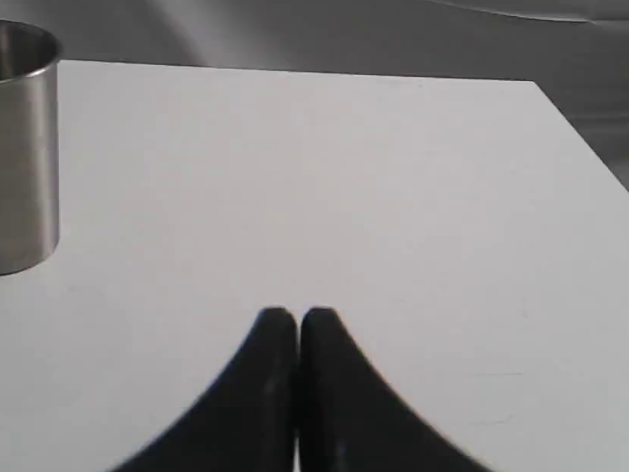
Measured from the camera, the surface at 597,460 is 33.1 cm away.
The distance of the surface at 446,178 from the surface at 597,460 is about 25.4 cm.
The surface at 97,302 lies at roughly 37.2 cm from the camera.
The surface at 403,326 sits 38.9 cm from the camera.
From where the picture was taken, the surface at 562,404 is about 35.8 cm away.
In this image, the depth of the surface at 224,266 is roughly 41.1 cm.
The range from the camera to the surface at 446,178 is 53.3 cm.
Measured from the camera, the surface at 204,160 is 51.0 cm away.
